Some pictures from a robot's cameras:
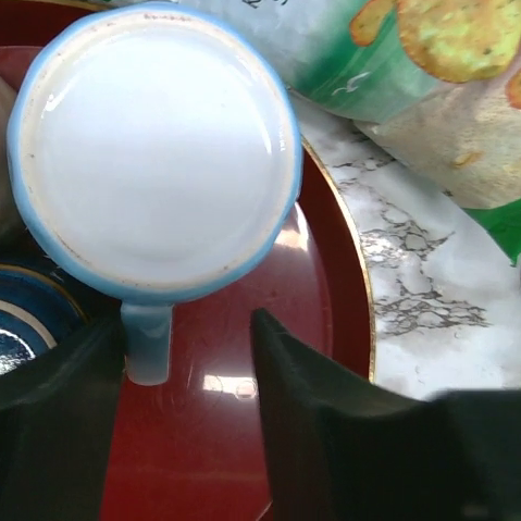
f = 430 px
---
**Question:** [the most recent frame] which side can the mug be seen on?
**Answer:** Left.

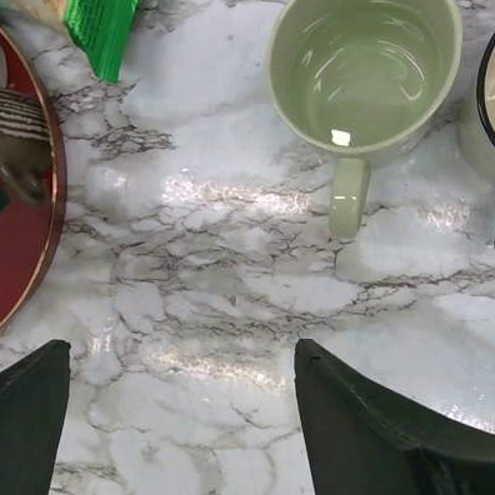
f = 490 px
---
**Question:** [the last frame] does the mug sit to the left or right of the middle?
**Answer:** Right.

